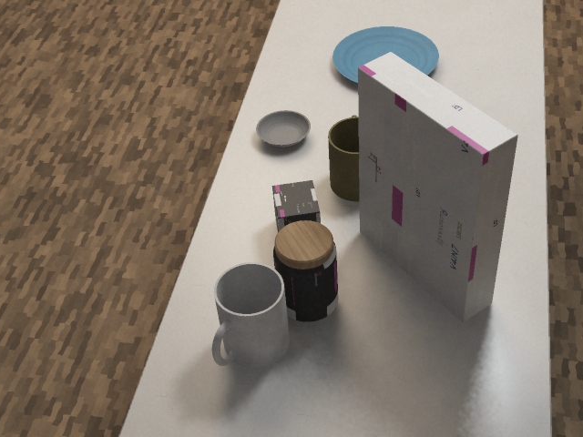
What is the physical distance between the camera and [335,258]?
109.7cm

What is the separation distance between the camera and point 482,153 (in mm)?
931

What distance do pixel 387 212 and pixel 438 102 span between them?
0.21 meters

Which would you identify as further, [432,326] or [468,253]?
[432,326]

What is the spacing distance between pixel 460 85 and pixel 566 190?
2.758 feet

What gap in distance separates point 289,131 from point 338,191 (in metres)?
0.17

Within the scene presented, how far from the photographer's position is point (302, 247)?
3.547 feet

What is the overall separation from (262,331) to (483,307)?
0.30m

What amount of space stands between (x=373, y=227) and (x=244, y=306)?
0.712 ft

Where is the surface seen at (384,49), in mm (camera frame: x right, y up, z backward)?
(168, 304, -1572)

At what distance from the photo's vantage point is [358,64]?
1.55 m

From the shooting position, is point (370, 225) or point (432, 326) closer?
point (432, 326)

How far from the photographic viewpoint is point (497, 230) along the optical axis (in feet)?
3.43

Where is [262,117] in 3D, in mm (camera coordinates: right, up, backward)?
(-47, 165, -1429)

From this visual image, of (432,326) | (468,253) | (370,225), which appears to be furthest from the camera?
(370,225)

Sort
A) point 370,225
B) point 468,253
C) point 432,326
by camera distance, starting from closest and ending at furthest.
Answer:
point 468,253
point 432,326
point 370,225

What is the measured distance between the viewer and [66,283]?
209.1cm

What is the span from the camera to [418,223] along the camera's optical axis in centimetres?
110.8

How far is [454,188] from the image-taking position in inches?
39.57

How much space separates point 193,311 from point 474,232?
1.294 feet

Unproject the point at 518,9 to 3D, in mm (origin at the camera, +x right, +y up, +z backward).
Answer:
(427, 393, -1644)

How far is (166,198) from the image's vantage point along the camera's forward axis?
7.487 feet

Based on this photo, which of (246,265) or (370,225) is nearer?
(246,265)
